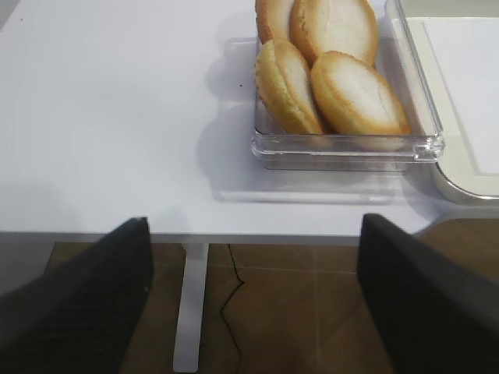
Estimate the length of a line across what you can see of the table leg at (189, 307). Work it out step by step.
Real span ≈ 5.9 cm
Endpoints: (179, 307), (202, 309)
Span in the image = √((202 − 179)² + (309 − 307)²) = 23 px
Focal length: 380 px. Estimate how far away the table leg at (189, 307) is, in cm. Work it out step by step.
Distance = focal length × real span / span in the image = 380 × 5.9 / 23 = 97.5 cm
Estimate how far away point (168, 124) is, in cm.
34.4
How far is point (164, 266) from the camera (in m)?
1.08
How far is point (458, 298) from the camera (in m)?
0.07
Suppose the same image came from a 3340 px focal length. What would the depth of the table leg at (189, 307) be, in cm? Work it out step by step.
Distance = focal length × real span / span in the image = 3340 × 5.9 / 23 = 856.8 cm
